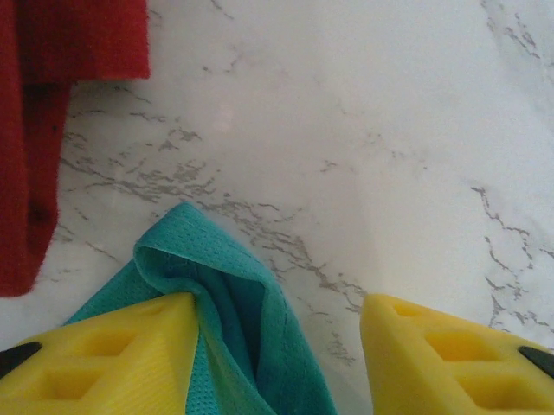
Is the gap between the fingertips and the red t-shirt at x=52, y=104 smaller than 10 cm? yes
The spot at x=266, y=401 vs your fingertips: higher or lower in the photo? lower
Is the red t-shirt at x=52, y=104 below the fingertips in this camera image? no
